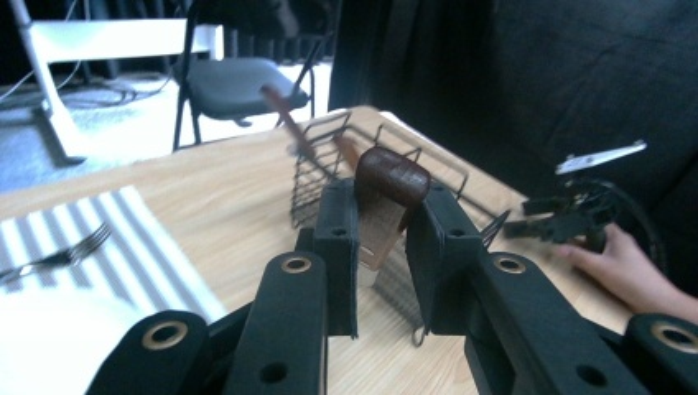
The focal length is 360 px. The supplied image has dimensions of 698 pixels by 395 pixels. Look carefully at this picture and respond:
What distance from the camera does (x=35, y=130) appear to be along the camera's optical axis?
58.99 inches

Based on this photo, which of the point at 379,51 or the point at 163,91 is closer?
the point at 379,51

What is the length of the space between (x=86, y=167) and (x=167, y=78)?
2.929 feet

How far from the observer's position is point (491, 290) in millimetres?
66

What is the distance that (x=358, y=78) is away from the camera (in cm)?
145.1

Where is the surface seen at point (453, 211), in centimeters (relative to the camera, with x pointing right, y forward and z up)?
(2.6, 8.7, -0.4)

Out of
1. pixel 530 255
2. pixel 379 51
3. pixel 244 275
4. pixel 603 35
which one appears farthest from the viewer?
pixel 379 51

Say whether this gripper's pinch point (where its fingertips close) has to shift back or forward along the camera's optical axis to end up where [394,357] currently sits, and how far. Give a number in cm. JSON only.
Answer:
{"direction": "forward", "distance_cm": 22.3}

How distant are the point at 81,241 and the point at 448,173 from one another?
20.83 inches

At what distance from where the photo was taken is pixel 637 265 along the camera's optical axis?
421 millimetres

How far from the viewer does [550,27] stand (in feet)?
3.832

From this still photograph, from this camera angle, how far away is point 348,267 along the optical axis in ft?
0.254

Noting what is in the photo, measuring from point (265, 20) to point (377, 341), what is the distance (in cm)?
88.5

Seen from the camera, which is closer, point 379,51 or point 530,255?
point 530,255

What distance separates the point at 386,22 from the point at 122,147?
1218 mm

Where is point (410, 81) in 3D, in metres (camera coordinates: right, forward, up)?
(0.288, 1.615, 0.524)

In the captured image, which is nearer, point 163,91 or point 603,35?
point 603,35

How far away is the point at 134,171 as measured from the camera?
1.561 ft

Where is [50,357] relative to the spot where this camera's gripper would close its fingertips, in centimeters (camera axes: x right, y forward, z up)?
(-24.7, 16.8, -12.1)

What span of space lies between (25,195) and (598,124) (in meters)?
1.396

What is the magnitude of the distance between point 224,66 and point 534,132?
1121 millimetres

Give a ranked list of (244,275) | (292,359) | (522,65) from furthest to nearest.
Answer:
(522,65), (244,275), (292,359)

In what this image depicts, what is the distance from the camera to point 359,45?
1384 mm

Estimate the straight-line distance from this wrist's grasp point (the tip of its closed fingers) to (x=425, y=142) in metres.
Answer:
0.613

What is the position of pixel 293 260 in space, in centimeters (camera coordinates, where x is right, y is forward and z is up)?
(-1.1, 7.3, -1.3)

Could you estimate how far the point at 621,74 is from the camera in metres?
1.059

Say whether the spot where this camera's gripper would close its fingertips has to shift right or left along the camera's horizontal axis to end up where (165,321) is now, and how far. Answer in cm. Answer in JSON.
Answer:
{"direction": "left", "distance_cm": 4.1}
